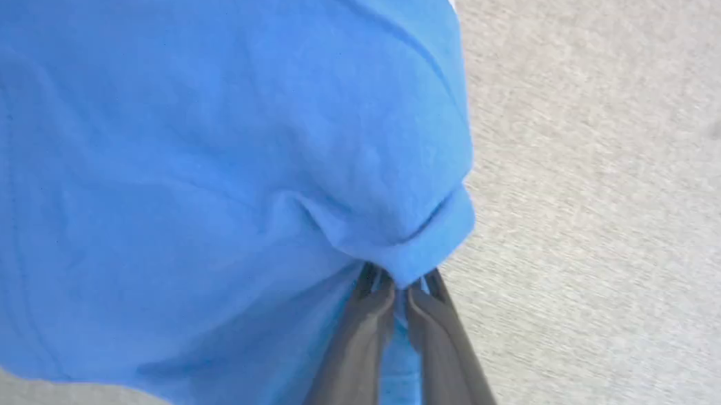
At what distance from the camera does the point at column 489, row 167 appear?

roughly 5.3 inches

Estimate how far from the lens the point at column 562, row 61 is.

roughly 5.5 inches

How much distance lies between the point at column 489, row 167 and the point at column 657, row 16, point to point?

roughly 4.5 inches

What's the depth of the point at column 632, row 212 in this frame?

roughly 5.5 inches

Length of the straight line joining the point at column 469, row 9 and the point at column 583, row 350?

roughly 6.0 inches

